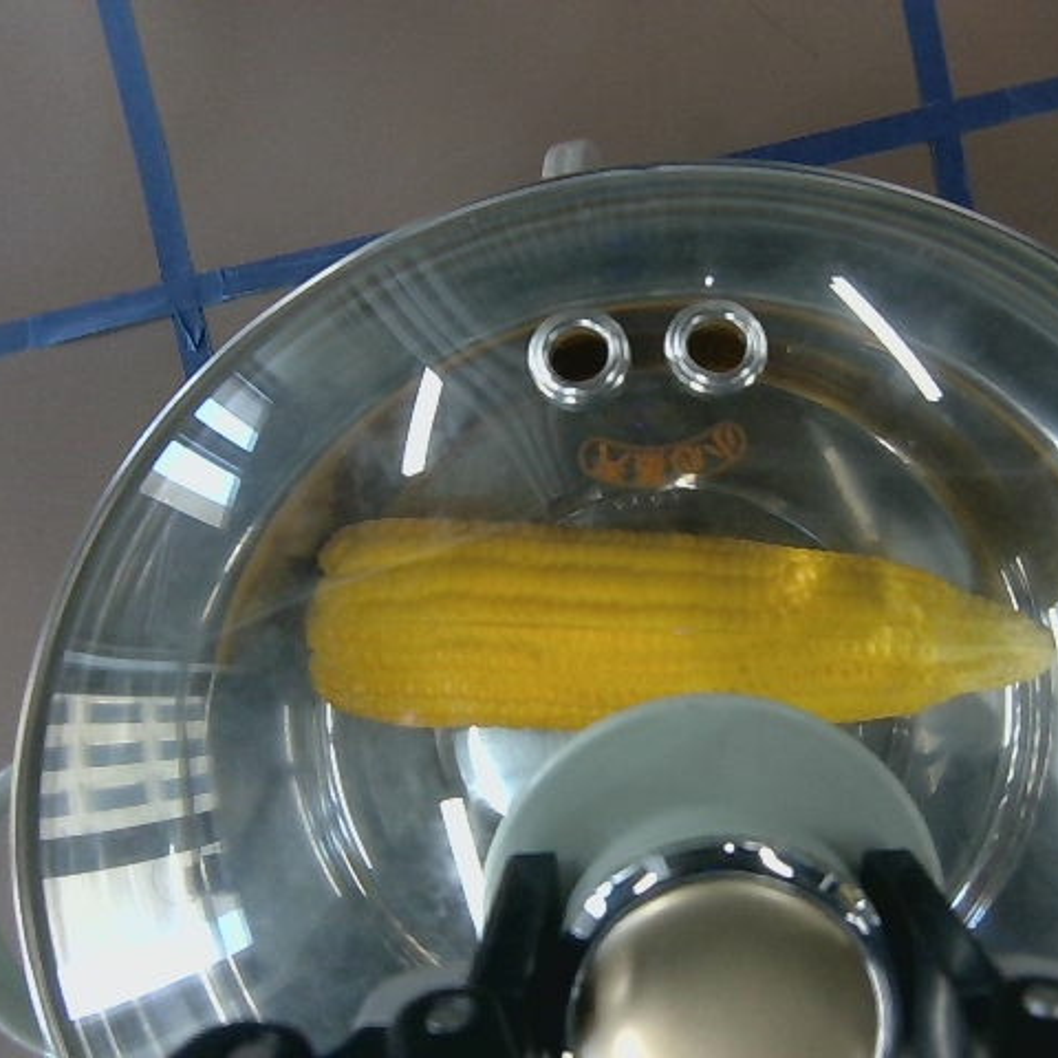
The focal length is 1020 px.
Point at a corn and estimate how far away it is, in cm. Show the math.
Position in the image: (444, 622)
Edges: (309, 621), (1043, 632)
Size in the image = sqrt((1043 - 309)^2 + (632 - 621)^2) = 734 px
Actual size: about 17.4 cm
Depth = focal length * actual size / size in the image = 1020 * 17.4 / 734 = 24.2 cm
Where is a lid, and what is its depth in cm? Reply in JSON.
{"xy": [776, 391], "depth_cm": 23.6}
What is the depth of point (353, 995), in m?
0.245
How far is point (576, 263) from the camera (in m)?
0.199
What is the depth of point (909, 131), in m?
0.314
